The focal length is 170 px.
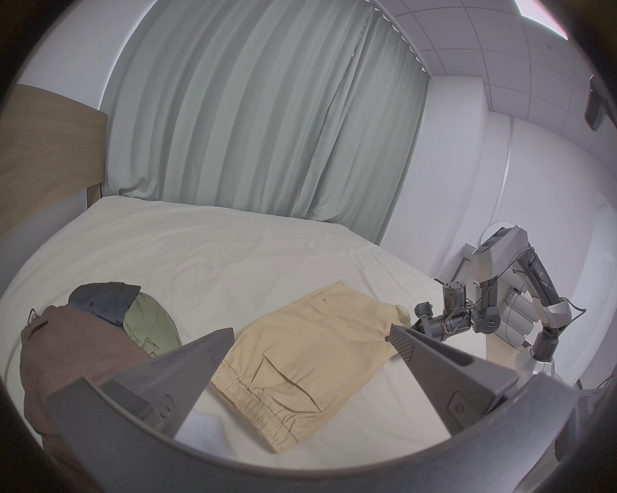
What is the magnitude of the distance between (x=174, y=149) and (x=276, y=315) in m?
1.08

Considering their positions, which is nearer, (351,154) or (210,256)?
(210,256)

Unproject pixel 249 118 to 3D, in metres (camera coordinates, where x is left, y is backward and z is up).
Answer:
(0.372, -0.863, 0.812)

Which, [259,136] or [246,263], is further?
[259,136]

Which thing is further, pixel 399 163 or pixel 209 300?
pixel 399 163

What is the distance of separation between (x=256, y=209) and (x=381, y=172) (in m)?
1.37

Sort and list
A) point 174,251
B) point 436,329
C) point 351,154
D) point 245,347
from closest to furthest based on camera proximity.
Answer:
point 245,347 < point 436,329 < point 174,251 < point 351,154

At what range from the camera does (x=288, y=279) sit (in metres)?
0.51

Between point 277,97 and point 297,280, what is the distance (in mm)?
1171

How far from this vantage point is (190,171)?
84.4 cm

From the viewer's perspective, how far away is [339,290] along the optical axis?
502mm

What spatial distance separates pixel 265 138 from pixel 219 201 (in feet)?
1.74

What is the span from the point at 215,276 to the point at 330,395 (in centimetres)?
37.6

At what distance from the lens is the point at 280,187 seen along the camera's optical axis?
123.9 cm

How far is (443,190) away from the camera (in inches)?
63.63

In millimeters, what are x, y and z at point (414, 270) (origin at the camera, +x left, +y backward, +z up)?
(-749, -1047, -162)

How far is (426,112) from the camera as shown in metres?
1.55

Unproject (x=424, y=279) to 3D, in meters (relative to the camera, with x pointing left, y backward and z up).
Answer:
(-0.729, -0.909, -0.203)

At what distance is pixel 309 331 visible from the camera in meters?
0.31

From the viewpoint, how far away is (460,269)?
1724 mm

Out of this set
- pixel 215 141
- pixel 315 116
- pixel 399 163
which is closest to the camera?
pixel 215 141

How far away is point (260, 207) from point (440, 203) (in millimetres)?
2039

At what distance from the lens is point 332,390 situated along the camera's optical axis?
206 millimetres
